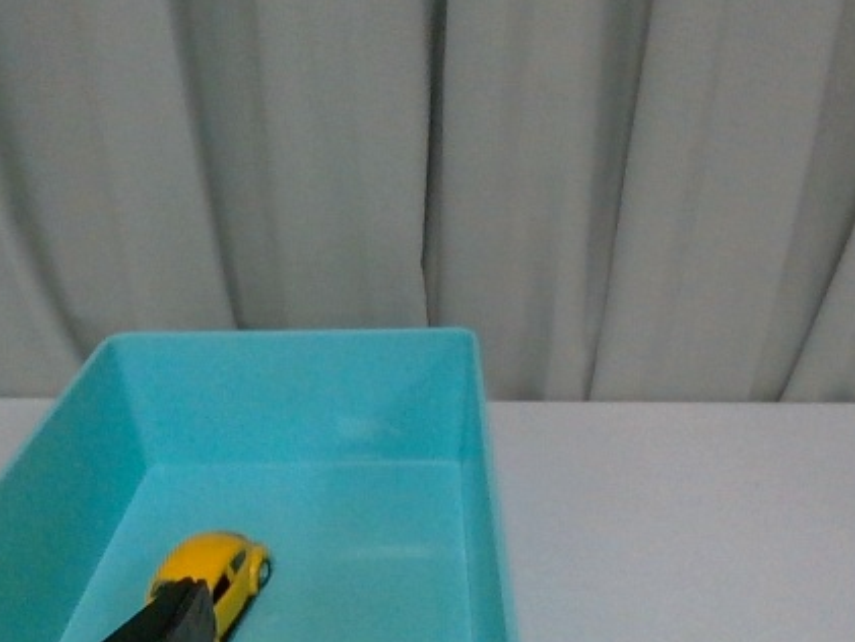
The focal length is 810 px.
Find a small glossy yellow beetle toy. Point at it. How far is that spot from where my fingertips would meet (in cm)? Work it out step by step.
Where the fingertips would meet: at (525, 585), depth ≈ 10.2 cm
Small glossy yellow beetle toy: at (222, 559), depth ≈ 40.9 cm
Forward = object depth - fingertip depth = 40.9 - 10.2 = 30.7 cm
Right of the fingertips ≈ -12.6 cm
Down from the fingertips ≈ 5.2 cm
Total distance = √(forward² + right² + down²) = √(30.7² + (-12.6)² + 5.2²) = 33.6 cm
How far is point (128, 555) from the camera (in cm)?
48.5
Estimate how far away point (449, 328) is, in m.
0.55
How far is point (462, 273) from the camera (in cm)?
54.6
